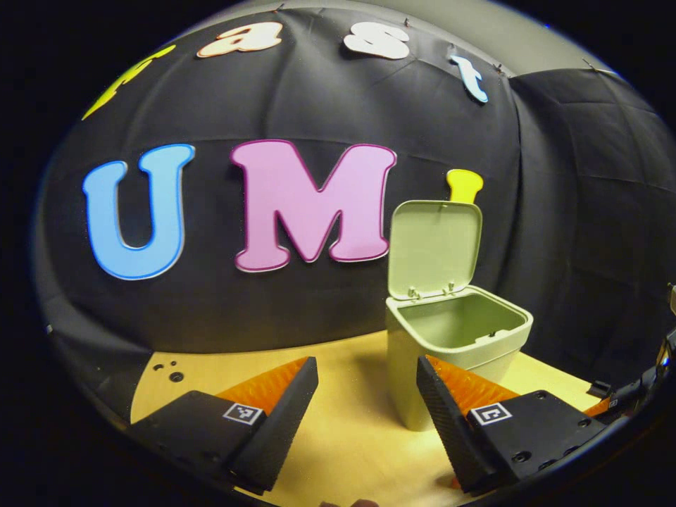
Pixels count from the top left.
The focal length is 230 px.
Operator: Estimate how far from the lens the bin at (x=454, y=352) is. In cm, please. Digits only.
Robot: 21.1
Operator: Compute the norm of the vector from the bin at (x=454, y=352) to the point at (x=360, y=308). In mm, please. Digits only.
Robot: 384
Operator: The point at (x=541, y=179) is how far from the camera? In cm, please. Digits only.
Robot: 57.2
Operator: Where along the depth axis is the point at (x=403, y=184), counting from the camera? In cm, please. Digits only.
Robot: 49.8
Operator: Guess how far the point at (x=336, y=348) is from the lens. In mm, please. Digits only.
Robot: 606
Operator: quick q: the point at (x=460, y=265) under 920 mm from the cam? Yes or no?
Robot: Yes
